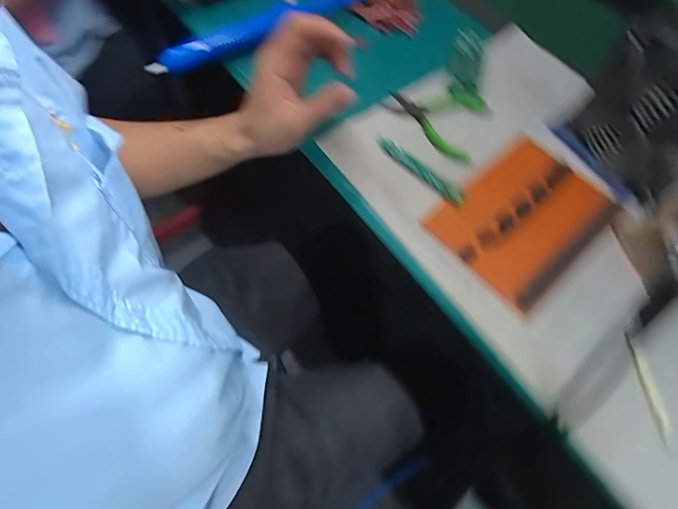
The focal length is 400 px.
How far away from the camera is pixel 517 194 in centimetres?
41.4

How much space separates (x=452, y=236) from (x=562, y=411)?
171 millimetres

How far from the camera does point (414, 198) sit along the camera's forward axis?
1.317 ft

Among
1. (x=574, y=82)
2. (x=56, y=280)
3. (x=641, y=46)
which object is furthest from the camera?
(x=574, y=82)

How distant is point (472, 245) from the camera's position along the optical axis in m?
0.379

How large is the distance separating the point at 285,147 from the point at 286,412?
31.9cm

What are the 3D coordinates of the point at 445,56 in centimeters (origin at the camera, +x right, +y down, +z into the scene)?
(12.6, -23.3, 47.6)

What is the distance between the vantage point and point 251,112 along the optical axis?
1.192 ft

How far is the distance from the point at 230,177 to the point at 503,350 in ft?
1.598

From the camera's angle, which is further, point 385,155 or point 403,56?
point 403,56

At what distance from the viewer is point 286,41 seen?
32.7cm

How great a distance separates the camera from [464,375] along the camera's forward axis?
59.0 centimetres

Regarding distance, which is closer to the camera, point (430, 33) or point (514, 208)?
point (514, 208)

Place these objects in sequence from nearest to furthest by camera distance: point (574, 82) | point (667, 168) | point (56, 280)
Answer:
point (56, 280) → point (667, 168) → point (574, 82)

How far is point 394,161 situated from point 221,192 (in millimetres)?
343

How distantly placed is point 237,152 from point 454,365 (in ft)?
1.404

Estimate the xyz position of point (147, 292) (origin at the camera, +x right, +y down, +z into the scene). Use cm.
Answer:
(-15.1, 3.0, 32.3)

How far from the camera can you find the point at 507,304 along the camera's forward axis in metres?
0.355

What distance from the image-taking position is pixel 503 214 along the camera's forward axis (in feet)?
1.309

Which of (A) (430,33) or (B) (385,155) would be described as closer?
(B) (385,155)

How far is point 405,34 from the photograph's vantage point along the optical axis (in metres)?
0.491

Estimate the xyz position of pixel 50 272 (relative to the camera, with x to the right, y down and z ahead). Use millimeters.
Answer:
(-154, 10, 220)

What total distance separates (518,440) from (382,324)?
249 millimetres
